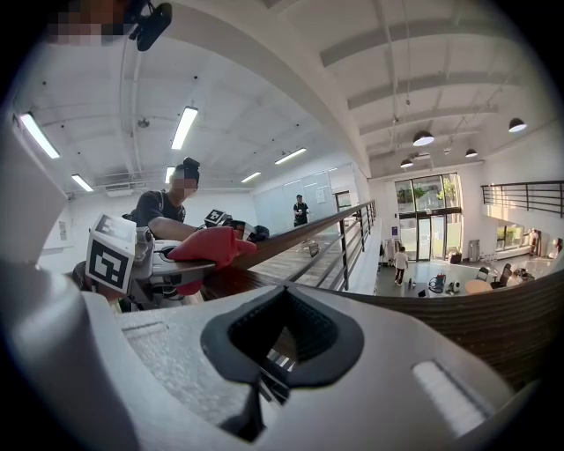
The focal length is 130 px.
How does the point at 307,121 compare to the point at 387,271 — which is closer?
the point at 307,121

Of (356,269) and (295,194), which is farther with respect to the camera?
(295,194)

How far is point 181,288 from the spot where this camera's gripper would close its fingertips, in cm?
17.4

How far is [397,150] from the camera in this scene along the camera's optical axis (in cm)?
465.8

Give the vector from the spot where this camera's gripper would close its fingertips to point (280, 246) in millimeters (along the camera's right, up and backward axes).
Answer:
(-18, -48, -441)

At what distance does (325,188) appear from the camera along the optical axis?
14.717ft

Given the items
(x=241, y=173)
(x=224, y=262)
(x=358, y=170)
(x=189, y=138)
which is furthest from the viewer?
(x=241, y=173)

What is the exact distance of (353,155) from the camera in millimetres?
2538

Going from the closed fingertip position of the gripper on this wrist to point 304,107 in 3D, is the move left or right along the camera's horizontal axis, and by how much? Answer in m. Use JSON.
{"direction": "right", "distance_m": 0.182}

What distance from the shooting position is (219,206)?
564.2 centimetres

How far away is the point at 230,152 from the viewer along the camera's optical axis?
13.892ft

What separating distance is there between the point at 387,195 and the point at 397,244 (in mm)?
2447

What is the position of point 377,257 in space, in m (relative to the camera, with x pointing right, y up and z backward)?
(1.633, -0.641, -2.081)

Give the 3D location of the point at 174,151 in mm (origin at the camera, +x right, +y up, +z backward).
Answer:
(-3436, 2170, -3051)

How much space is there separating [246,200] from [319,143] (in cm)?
428.0

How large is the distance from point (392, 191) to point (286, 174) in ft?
16.864

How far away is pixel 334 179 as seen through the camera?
5.576 meters

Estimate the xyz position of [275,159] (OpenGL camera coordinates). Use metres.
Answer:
(-0.479, 2.640, -5.321)

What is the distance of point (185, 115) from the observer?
1.301m

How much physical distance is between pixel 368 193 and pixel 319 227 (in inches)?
236.72

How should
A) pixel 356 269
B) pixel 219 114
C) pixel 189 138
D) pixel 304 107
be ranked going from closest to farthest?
1. pixel 304 107
2. pixel 356 269
3. pixel 219 114
4. pixel 189 138

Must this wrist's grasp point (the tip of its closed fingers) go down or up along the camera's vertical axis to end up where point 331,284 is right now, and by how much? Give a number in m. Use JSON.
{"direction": "down", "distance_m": 0.477}

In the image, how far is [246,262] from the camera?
1.418ft

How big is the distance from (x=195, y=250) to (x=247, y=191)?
684.8cm

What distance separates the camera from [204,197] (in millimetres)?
5155

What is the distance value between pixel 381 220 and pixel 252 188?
638.7 centimetres

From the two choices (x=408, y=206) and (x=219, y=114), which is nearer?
(x=219, y=114)
